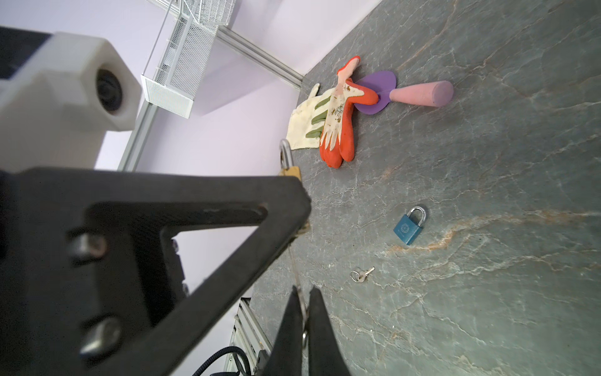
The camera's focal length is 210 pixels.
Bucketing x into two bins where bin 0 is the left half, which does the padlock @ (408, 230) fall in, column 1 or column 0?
column 1
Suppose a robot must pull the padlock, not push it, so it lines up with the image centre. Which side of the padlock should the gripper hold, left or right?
left
